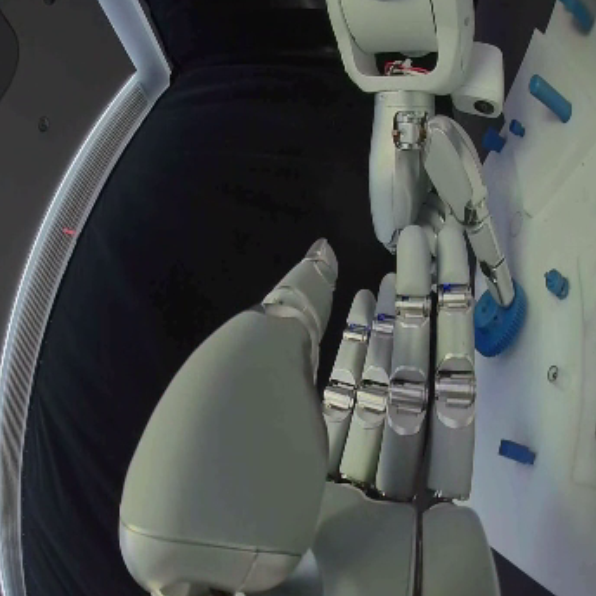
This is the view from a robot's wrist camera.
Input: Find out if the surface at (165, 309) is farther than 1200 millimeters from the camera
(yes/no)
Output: No
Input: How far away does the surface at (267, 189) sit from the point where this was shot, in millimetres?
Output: 721 millimeters
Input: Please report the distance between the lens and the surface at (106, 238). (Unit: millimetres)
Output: 828 millimeters
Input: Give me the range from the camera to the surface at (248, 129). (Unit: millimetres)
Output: 842 millimeters
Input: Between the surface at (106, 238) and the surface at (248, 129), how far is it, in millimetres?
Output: 698 millimeters
